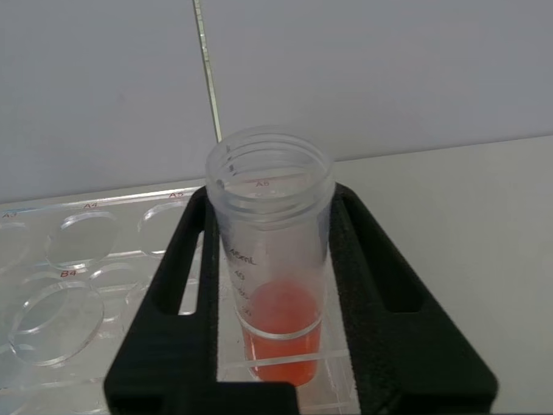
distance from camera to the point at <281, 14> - 22 centimeters.
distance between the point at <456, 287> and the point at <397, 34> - 15 centimeters.
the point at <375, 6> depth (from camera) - 23 centimeters.
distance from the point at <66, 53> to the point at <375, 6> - 18 centimeters.
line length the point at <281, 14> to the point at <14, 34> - 15 centimeters.
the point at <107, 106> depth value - 25 centimeters.
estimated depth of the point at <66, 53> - 22 centimeters.
